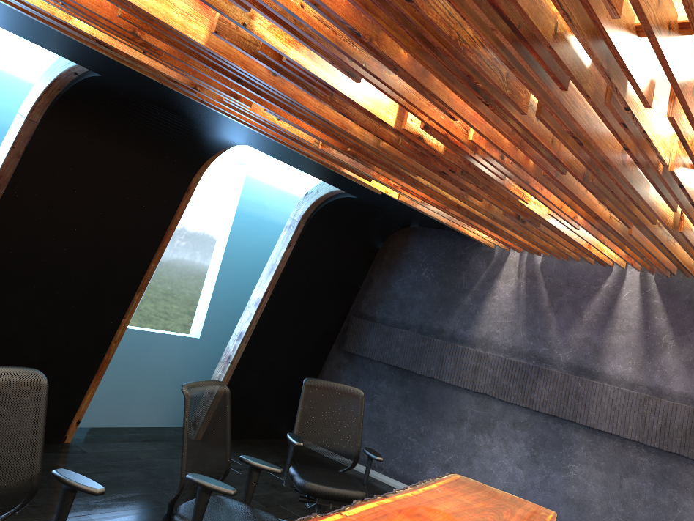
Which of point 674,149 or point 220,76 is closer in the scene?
point 674,149

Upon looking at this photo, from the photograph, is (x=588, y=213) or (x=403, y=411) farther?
(x=403, y=411)

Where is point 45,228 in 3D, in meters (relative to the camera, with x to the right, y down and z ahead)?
(-2.48, -0.26, 5.33)

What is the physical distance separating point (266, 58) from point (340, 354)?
6141 mm

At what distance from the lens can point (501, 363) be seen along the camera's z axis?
7457 mm

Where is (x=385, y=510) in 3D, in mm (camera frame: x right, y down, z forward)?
(222, 1409, 3958)

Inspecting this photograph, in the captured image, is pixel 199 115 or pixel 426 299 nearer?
pixel 199 115

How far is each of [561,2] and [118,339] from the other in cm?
555

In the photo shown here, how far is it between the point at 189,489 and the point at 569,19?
3222 mm

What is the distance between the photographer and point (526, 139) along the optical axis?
129 inches

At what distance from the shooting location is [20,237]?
5.21 metres

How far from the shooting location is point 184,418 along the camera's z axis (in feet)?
12.6

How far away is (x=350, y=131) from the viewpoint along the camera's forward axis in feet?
13.1

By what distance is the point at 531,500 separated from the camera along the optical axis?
23.1 ft

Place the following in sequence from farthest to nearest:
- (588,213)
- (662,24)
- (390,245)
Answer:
(390,245)
(588,213)
(662,24)

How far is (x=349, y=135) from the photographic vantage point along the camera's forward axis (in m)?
4.09

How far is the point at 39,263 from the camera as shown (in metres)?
5.43

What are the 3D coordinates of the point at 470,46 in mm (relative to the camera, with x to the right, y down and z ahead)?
(484, -830, 2414)

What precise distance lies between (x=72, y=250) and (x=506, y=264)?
4707 millimetres

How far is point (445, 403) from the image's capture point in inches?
307

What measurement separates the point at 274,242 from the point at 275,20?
645 cm

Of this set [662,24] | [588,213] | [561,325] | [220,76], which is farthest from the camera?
[561,325]

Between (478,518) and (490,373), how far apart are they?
10.9ft
